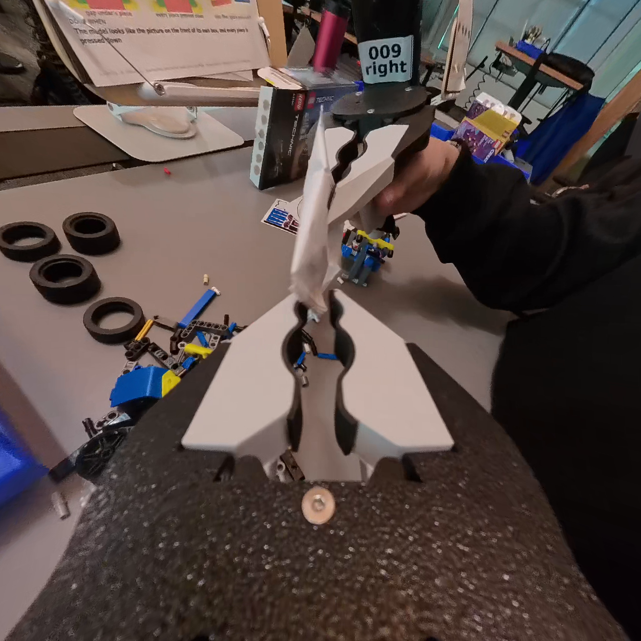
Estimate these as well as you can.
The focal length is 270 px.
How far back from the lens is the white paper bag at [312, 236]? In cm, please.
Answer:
Around 10.8 centimeters.
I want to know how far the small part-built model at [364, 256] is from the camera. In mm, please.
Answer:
The depth is 362 millimeters.
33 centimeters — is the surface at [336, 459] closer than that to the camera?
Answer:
Yes.
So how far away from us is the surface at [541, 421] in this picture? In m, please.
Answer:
I'd estimate 0.258 meters.
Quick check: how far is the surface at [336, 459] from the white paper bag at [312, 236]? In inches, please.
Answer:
Roughly 8.0 inches in a straight line.
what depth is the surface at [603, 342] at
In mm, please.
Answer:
Estimated at 244 millimeters.
